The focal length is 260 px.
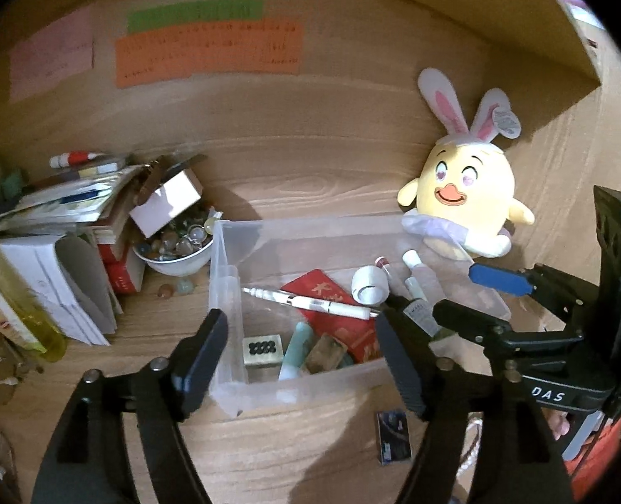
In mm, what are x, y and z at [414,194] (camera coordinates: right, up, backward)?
(166, 92, -378)

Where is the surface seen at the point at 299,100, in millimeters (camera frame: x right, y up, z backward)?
(-12, 177, -262)

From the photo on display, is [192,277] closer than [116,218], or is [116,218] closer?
[116,218]

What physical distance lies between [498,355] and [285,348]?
0.178 m

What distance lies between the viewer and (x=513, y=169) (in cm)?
29.1

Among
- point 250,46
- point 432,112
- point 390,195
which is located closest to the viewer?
point 250,46

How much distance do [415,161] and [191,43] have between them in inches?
14.12

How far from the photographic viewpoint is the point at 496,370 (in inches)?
3.59

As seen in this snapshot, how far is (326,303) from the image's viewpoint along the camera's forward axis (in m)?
0.238

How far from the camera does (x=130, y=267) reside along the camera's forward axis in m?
0.219

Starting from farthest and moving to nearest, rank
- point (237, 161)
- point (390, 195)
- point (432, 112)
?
1. point (390, 195)
2. point (432, 112)
3. point (237, 161)

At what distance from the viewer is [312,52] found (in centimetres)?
22.5

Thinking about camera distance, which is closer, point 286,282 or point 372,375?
point 372,375

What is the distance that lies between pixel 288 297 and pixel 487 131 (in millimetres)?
353

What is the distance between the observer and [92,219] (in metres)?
0.137

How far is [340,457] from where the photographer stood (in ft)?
0.504

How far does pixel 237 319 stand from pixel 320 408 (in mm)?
115

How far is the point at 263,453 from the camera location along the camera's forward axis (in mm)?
151

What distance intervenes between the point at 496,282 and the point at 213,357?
0.675ft

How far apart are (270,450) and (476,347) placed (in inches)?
9.58

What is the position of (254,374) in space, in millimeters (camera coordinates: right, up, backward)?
(-47, -106, -198)

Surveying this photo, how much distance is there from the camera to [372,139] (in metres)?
0.325
